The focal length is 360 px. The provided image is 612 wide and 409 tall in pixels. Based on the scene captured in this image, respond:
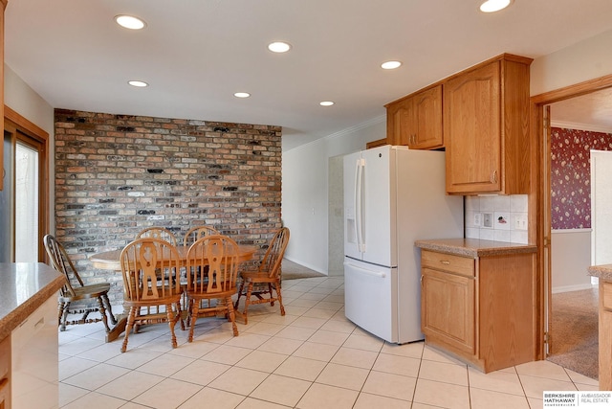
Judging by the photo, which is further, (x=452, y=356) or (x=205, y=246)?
(x=205, y=246)

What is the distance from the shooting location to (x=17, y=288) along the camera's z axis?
1.47 metres

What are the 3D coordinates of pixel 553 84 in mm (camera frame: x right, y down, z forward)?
(1777, -860, 2617)

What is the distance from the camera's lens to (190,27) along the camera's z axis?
2168mm

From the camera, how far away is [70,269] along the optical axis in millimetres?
4133

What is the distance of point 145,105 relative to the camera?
3.99 m

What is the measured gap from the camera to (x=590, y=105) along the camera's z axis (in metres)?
3.91

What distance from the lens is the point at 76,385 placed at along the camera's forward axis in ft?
7.91

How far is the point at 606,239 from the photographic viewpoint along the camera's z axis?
17.5 feet

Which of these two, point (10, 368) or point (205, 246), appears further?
point (205, 246)

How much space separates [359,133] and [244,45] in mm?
2864

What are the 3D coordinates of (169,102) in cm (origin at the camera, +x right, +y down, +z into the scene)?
(-145, -108, 386)

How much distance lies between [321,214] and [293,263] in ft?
5.19

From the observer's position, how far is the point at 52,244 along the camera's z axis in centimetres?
317

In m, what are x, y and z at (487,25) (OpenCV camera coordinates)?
(1.08, -1.07, 2.17)

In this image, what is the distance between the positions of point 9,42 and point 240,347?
8.94 feet

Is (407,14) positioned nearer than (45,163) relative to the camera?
Yes

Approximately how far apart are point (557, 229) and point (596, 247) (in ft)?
3.47

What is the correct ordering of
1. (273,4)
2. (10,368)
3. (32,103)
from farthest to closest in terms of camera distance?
(32,103) > (273,4) > (10,368)

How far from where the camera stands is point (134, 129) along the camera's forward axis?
4.45m

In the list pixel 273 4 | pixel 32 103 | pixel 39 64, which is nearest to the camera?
pixel 273 4

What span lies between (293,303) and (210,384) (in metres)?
2.06

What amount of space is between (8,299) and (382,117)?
4003 millimetres
